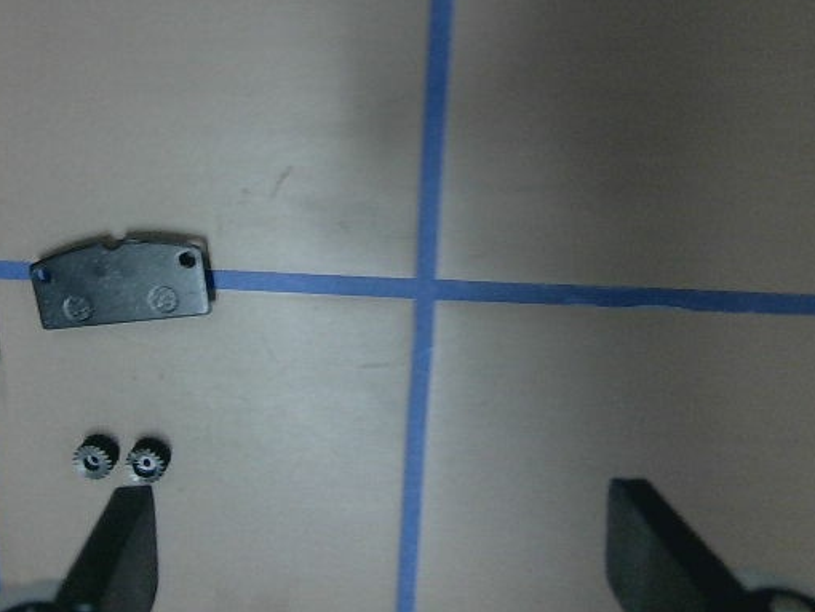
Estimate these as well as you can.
The small toothed steel bearing gear seen at (x=96, y=454) is roughly 2 centimeters across.
The z-distance from the camera to the small toothed steel bearing gear seen at (x=96, y=454) is 39 centimeters.
